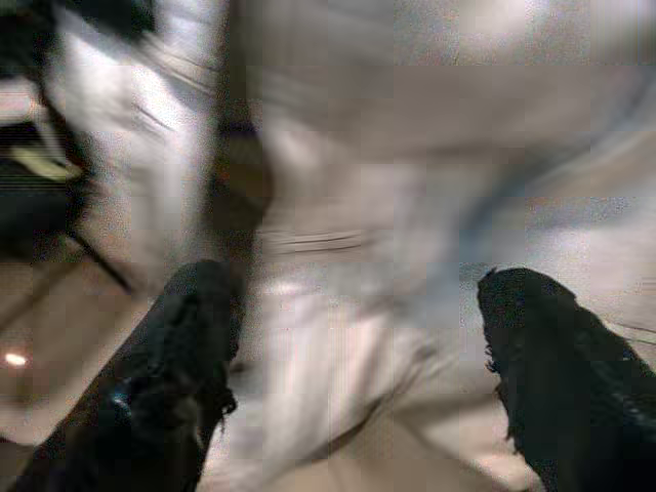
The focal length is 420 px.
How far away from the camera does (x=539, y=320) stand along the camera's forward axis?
0.258 ft

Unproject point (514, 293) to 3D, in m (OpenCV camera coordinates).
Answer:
(0.042, 0.012, 0.092)

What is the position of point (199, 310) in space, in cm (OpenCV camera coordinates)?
(-2.5, 1.3, 7.9)

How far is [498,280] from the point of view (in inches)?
3.98

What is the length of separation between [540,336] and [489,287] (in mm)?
30

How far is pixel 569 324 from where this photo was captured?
0.253 ft

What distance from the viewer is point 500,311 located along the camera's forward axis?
0.306ft

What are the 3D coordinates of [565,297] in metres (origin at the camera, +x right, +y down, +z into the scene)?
(0.049, 0.012, 0.086)

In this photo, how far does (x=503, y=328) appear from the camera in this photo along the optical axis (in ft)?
0.287

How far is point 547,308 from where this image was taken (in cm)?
8.2

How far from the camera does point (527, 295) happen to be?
0.088 m

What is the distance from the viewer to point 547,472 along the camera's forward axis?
78 mm

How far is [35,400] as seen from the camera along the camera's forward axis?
0.877 meters
